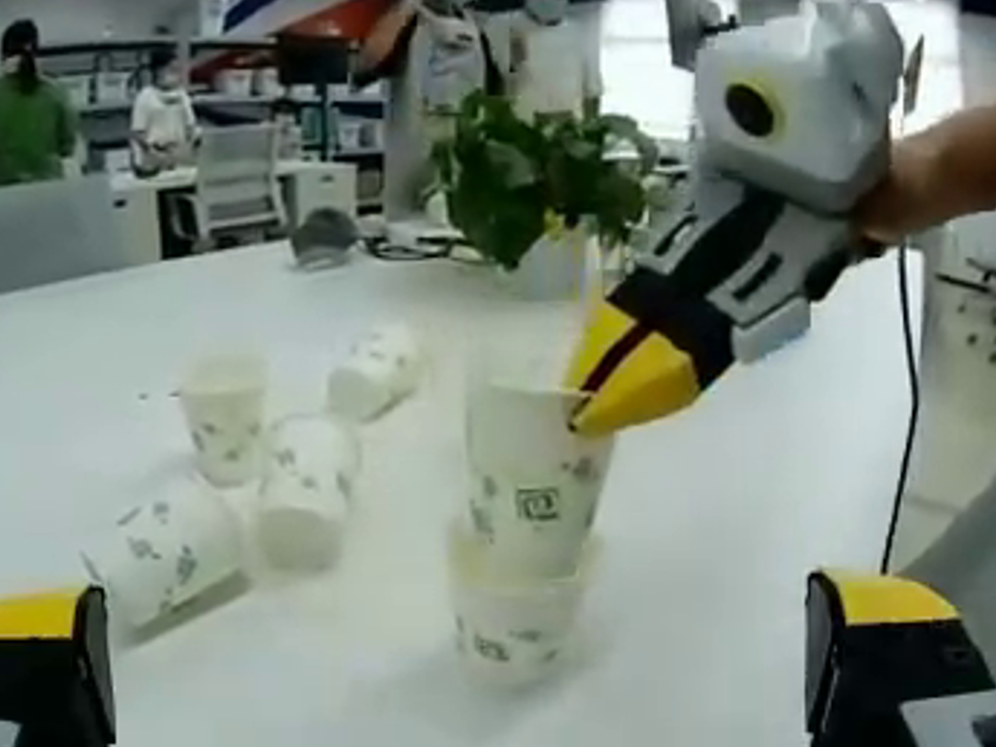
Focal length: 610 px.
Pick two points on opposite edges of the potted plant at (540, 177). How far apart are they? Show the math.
Actual size ≈ 26.2 cm
Edge pixels: (523, 287), (551, 116)
Apparent size = √((551 - 523)² + (287 - 116)²) = 173 px
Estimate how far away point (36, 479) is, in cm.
40.4
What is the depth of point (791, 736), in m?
0.212
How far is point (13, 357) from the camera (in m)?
0.636
